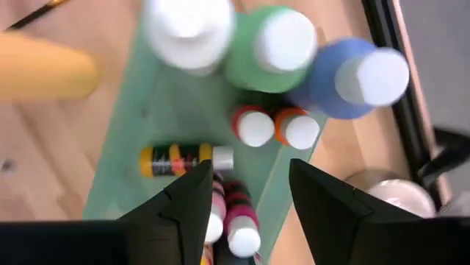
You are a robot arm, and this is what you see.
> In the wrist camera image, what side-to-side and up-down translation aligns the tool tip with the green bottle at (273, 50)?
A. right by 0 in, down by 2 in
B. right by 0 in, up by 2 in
B
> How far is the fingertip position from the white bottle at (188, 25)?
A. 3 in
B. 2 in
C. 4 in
A
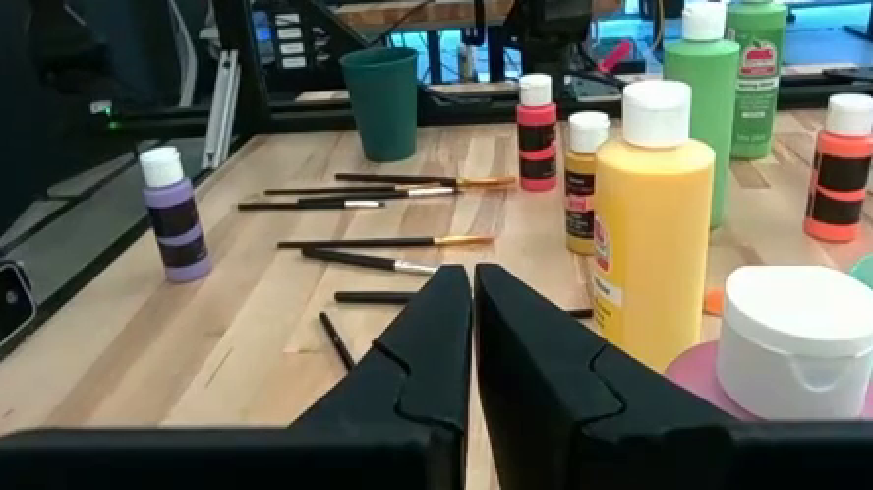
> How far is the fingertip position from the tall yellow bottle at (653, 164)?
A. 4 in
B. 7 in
B
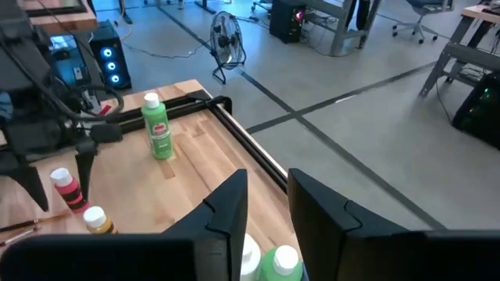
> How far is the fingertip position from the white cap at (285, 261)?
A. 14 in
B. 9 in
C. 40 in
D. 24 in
B
